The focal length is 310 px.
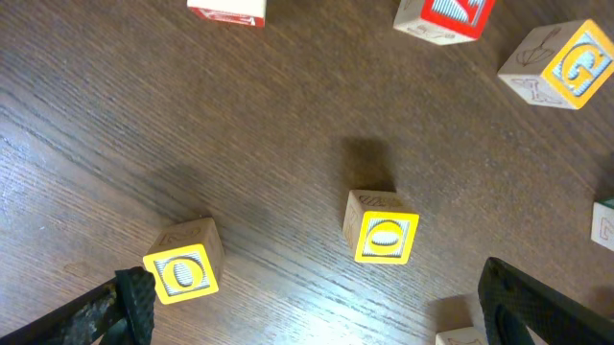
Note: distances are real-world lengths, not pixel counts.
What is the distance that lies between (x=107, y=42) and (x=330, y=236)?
0.157 meters

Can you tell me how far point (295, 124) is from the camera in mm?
171

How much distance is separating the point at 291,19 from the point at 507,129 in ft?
0.465

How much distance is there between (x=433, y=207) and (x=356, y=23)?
0.118 meters

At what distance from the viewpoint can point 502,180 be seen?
0.196 m

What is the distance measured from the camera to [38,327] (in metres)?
0.061

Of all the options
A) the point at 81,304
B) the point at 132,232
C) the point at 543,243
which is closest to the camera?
the point at 81,304

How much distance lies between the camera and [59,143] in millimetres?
160

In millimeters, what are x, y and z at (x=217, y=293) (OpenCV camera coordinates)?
(-57, 77, 198)

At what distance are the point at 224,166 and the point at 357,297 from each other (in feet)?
0.409

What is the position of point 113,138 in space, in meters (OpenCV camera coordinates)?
(-0.101, -0.018, 0.162)

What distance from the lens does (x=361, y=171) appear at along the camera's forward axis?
0.601 feet

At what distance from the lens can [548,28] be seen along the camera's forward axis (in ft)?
0.516

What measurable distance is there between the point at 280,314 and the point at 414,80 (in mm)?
169

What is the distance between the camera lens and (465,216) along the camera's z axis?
201 mm

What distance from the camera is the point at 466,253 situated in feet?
0.689

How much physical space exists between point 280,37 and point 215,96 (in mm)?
45

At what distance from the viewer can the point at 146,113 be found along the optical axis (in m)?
0.160

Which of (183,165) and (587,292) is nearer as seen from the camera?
(183,165)

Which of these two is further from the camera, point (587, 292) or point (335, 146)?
point (587, 292)

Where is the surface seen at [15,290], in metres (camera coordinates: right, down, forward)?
(-0.171, 0.069, 0.182)

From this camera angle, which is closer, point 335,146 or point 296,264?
point 335,146

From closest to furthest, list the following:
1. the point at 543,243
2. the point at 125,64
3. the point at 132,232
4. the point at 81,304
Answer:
the point at 81,304
the point at 125,64
the point at 132,232
the point at 543,243
